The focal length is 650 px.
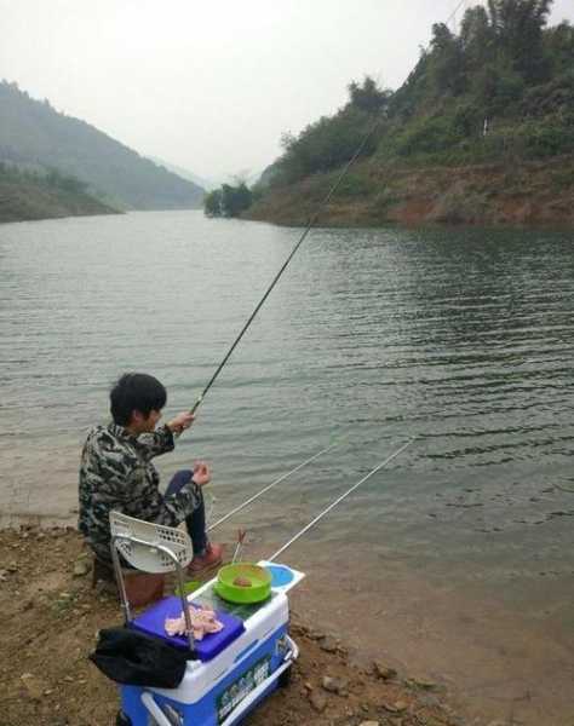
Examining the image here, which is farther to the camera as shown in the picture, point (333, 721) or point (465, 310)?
point (465, 310)

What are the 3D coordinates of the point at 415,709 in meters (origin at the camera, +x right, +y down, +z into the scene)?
(0.82, 2.21, 4.14)

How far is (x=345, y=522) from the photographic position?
273 inches

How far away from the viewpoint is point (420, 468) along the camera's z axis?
325 inches

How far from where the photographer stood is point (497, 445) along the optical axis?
29.2 feet

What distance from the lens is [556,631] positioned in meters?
5.14

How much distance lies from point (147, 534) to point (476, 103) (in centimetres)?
7557

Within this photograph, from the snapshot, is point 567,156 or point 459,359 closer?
point 459,359

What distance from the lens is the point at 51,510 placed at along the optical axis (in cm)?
727

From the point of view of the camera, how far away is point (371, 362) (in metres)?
13.4

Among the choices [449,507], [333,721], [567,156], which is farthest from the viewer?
[567,156]

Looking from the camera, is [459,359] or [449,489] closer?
[449,489]

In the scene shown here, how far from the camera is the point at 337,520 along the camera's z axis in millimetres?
6965

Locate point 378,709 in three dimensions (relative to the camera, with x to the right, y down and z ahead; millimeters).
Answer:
(567, 2151, 4035)

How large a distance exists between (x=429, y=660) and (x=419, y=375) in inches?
314

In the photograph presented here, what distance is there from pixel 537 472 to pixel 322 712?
16.9ft

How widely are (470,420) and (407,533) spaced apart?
368 centimetres

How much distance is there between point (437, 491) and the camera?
759cm

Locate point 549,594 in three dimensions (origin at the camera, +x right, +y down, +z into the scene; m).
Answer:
(2.26, 2.00, 5.62)

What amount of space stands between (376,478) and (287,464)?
1.20 meters

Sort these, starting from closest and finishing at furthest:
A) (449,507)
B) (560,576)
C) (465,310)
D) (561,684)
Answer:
(561,684) → (560,576) → (449,507) → (465,310)

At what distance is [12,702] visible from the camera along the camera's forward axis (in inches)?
153

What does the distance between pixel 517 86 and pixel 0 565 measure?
7312cm
